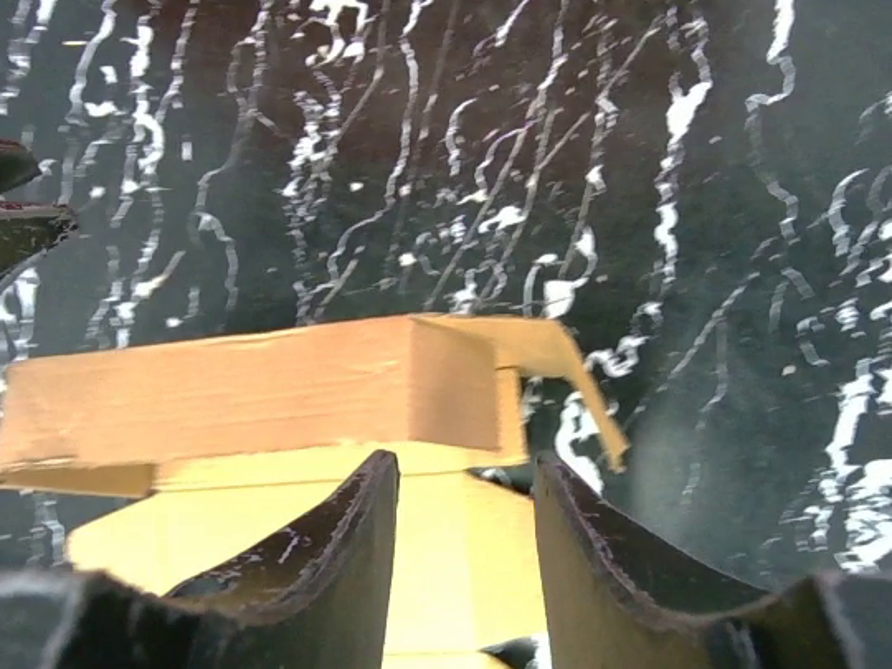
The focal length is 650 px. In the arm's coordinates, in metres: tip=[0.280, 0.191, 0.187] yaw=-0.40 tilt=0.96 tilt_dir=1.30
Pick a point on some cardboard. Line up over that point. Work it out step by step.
Cardboard: at (235, 430)
Spot straight below the gripper: (540, 453)
Error right in the picture ≈ -0.102 m
Error up in the picture ≈ 0.011 m
Picture right, in the arm's axes = (cos(yaw), sin(yaw)) = (cos(-0.40), sin(-0.40)) = (0.921, -0.389)
Picture up, in the arm's axes = (-sin(yaw), cos(yaw)) = (0.389, 0.921)
Move = error right * picture right + error up * picture up = -0.102 * (0.921, -0.389) + 0.011 * (0.389, 0.921) = (-0.090, 0.050) m
Target = tip + move = (0.280, 0.191) + (-0.090, 0.050) = (0.190, 0.241) m
Length of the move = sqrt((-0.090)^2 + 0.050^2) = 0.103 m
Lined up already (within 0.02 m)? 0.103 >= 0.02, so no
